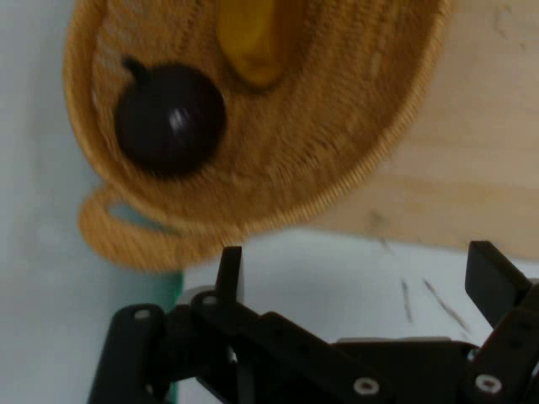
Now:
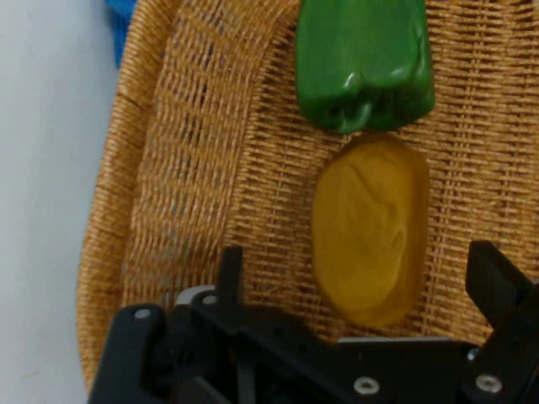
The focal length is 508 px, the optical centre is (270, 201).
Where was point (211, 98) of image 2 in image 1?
out of view
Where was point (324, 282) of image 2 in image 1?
[223, 40]
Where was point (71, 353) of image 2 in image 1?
[65, 125]
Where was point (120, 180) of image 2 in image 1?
out of view
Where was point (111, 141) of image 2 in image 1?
out of view
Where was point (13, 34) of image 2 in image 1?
out of view
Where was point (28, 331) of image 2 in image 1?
[38, 103]
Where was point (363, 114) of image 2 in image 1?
out of view
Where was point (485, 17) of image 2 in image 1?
out of view
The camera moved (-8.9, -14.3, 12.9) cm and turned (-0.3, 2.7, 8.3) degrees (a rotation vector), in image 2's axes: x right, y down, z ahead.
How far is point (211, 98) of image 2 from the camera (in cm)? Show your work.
In image 1: out of view, so can't triangulate
Depth by eye: about 29.3 cm
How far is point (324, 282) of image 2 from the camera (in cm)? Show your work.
In image 1: (223, 40)
Lens distortion: small
Without the rotation = (223, 40) rotated by (0.3, -2.7, -8.3) degrees = (176, 46)
Shift in y = 46 - 282 = -236 px
Pixels from centre = 46 - 201 = -155 px
Depth = (focal length * move down - pixels from centre * move ahead) / shift = (508 * (-14.3) - (-155) * 12.9) / (-236) = (-7264.4 - (-1999.5)) / (-236) = -5264.9 / (-236) = 22.3 cm
